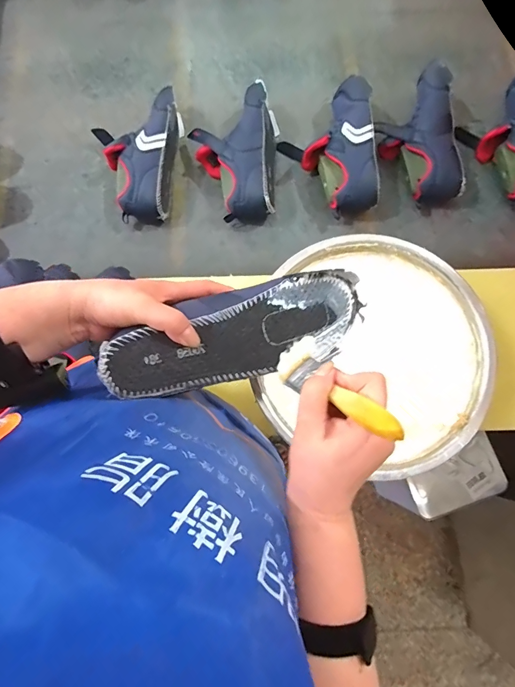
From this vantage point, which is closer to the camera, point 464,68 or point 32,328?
point 32,328

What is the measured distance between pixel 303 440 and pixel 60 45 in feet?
3.314

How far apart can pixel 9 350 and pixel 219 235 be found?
475mm

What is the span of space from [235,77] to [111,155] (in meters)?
0.337

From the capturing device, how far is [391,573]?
1.257 meters

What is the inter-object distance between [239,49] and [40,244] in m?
0.589

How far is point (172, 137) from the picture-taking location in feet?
2.281

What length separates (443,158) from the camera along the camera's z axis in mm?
691

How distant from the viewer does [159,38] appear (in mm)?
832

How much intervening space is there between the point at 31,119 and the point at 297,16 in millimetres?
598

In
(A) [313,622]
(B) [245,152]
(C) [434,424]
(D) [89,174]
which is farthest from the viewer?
(D) [89,174]

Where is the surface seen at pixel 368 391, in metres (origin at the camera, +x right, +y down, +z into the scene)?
(0.085, 0.036, 0.292)

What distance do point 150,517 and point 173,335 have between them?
0.165 metres

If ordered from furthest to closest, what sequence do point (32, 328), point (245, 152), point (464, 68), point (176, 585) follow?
point (464, 68)
point (245, 152)
point (32, 328)
point (176, 585)

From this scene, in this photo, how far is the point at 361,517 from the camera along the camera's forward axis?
4.285ft

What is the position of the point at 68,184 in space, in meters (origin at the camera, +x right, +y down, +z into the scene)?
(-0.373, -0.315, 0.756)

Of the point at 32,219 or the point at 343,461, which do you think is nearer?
the point at 343,461

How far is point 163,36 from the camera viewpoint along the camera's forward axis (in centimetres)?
83.3

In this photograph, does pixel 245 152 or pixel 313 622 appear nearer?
pixel 313 622

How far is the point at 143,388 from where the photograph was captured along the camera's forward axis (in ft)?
1.119

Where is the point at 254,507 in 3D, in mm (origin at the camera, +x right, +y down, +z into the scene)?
(-2, 117, 272)

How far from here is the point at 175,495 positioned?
0.225m

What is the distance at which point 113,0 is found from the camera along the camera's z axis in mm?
846
